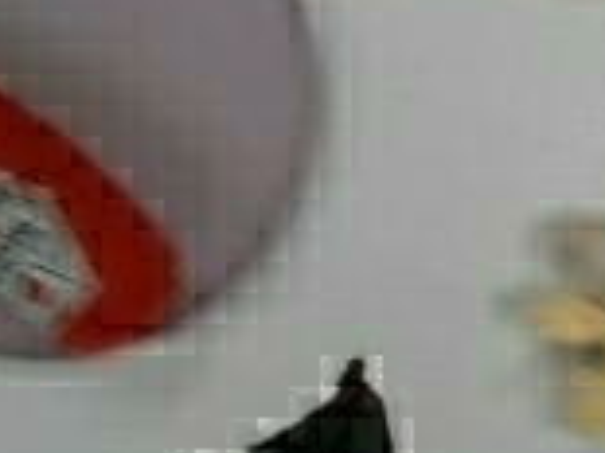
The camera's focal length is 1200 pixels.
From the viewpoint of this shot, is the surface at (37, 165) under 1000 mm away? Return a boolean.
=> true
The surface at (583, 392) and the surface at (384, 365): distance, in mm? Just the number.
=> 97
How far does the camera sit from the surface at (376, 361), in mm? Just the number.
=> 573
